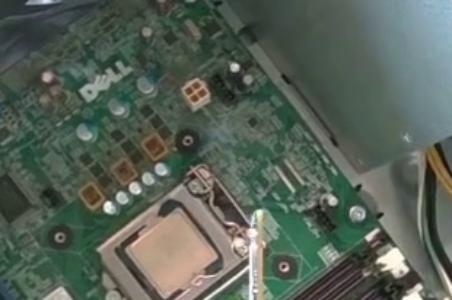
- longest extent of the CPU socket: 0.068 metres
- the CPU socket breadth: 0.046 metres
